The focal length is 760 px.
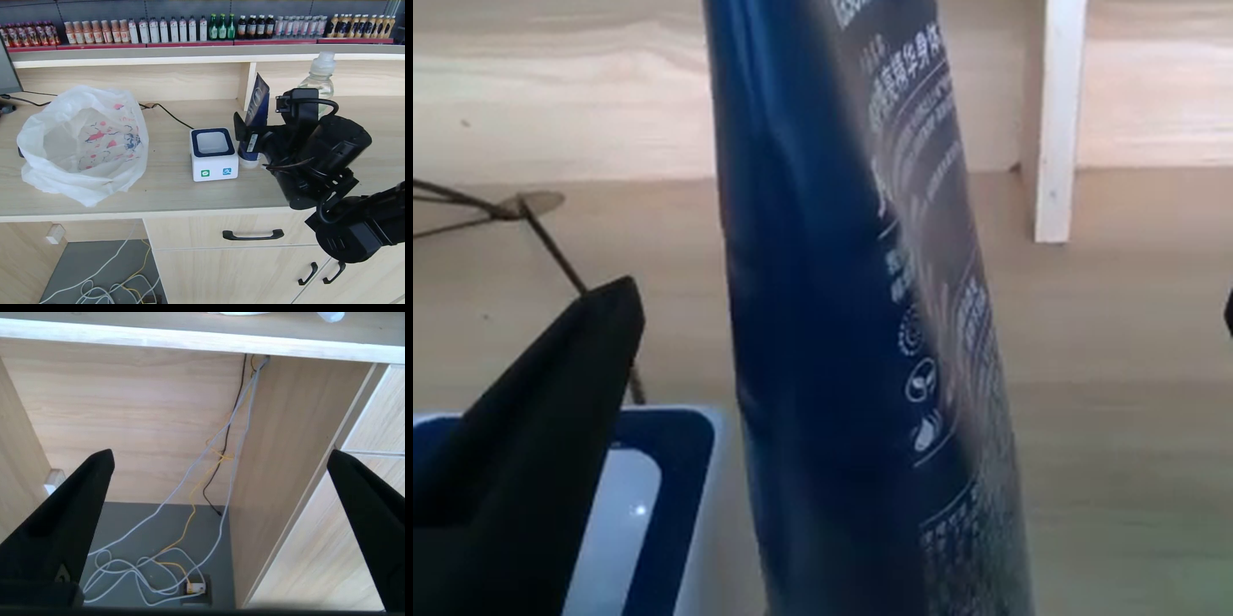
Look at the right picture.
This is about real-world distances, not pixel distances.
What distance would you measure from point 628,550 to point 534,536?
8.9 centimetres

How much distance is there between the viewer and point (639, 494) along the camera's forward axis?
17.7 centimetres

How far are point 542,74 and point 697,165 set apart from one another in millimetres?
111

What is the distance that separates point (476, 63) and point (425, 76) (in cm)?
3.9

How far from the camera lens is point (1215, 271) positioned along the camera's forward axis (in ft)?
1.21

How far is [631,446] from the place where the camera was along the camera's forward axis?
18.8 cm

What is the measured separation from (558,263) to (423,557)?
0.39 metres

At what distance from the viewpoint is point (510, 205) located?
52.1 centimetres

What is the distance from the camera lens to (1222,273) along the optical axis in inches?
14.44

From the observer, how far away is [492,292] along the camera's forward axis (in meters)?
0.43

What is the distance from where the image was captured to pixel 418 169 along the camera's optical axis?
0.56m

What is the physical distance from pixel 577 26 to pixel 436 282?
7.01 inches

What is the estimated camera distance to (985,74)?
1.448ft

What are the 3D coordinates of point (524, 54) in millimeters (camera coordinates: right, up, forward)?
(-189, 161, 502)

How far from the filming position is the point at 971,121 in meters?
0.46

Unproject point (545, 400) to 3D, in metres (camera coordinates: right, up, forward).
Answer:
(-0.034, -0.011, 0.095)

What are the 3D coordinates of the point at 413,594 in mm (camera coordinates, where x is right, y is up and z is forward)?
(-36, -25, 69)

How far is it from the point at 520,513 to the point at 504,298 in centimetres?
36.8
